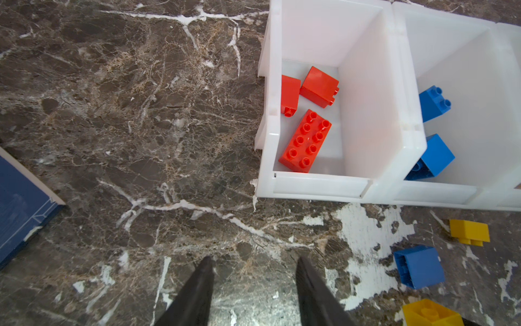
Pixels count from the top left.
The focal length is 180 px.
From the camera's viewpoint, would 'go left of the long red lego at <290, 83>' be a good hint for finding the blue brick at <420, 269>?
no
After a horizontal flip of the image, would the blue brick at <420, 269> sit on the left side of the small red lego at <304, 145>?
yes
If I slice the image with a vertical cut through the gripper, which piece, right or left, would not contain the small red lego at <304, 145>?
left
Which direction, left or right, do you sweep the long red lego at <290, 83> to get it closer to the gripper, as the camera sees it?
left
